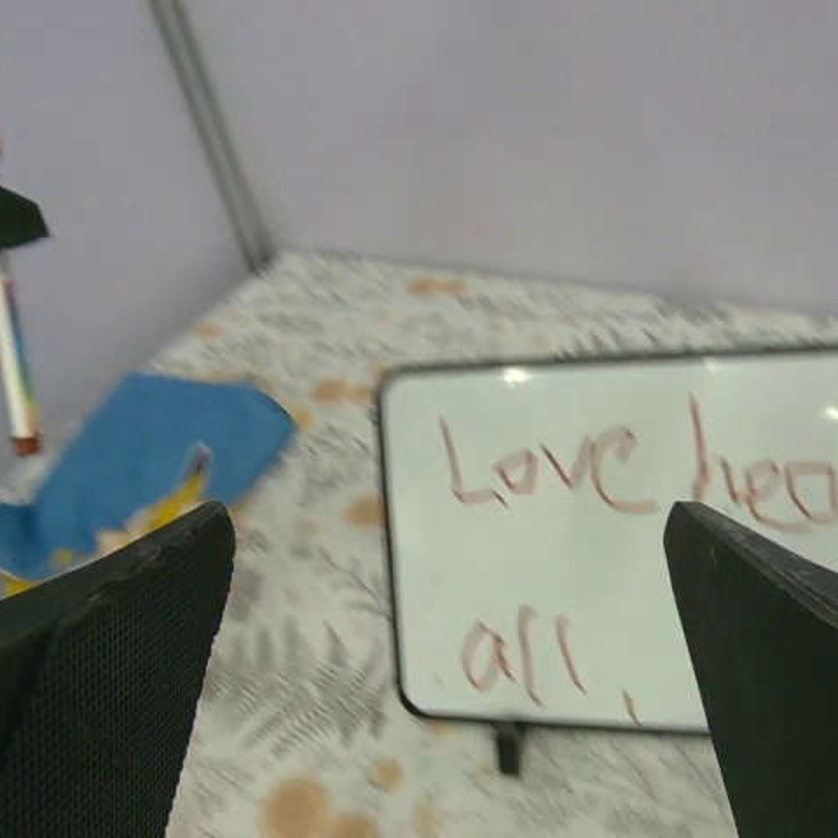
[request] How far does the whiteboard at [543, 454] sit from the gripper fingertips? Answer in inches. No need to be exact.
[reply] Around 11 inches.
